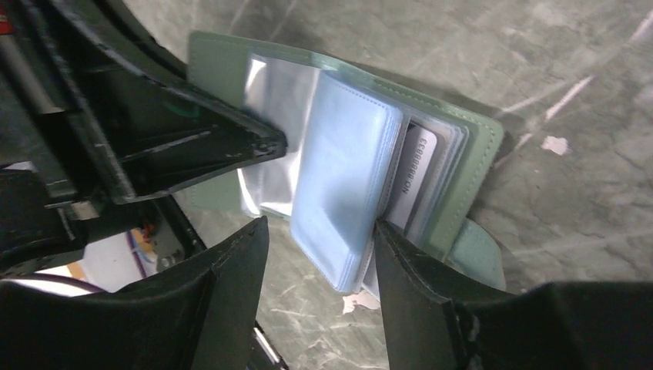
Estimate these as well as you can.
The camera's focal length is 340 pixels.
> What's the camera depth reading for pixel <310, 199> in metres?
0.170 meters
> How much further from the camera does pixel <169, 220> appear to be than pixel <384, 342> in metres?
0.138 meters
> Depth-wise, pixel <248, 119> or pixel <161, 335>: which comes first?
Pixel <161, 335>
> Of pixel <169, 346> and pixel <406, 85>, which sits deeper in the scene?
Pixel <406, 85>
